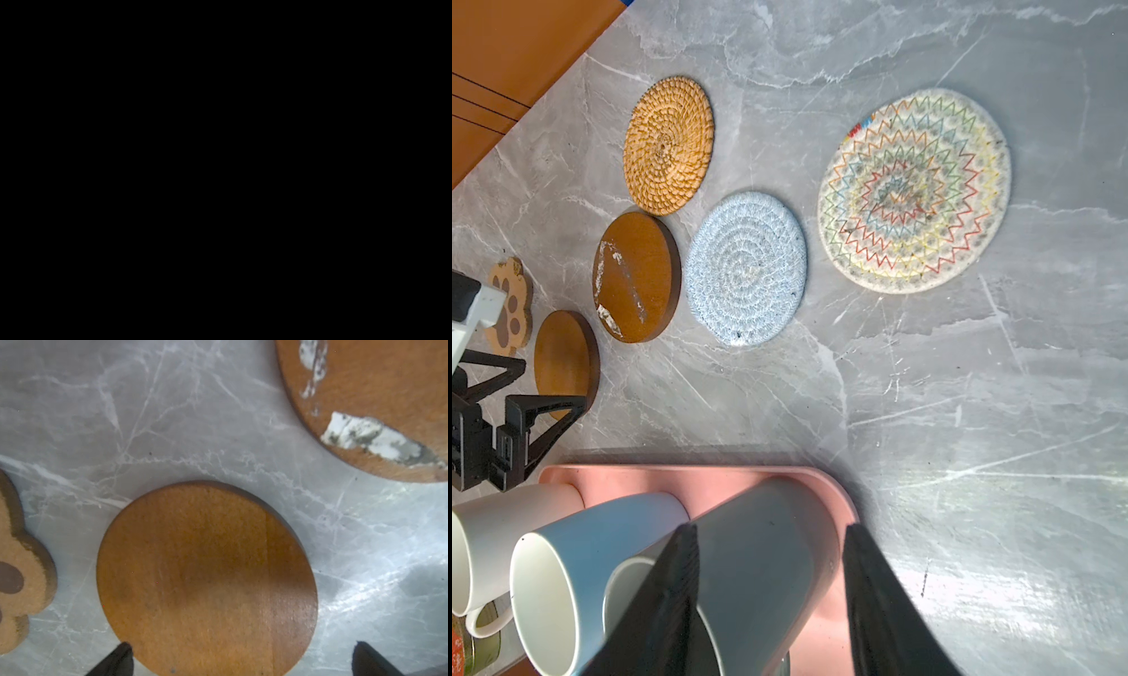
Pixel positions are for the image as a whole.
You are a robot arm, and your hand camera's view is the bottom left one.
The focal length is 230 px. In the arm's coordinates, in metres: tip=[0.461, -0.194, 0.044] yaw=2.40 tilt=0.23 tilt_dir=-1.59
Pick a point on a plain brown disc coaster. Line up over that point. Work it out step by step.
Plain brown disc coaster: at (204, 587)
Spot straight below the gripper: (245, 631)
Error right in the image ≈ -0.020 m
Error up in the image ≈ 0.020 m
Image right, in the arm's axes = (cos(yaw), sin(yaw)) = (cos(2.40), sin(2.40)) = (-0.737, 0.675)
Image up, in the arm's axes = (-sin(yaw), cos(yaw)) = (-0.675, -0.737)
Move = error right * image right + error up * image up = -0.020 * (-0.737, 0.675) + 0.020 * (-0.675, -0.737) = (0.001, -0.028) m
Target = tip + move = (0.461, -0.194) + (0.001, -0.028) = (0.462, -0.222) m
Distance to move = sqrt(0.001^2 + (-0.028)^2) = 0.028 m
Lined up before the move (within 0.02 m)? 0.028 >= 0.02, so no
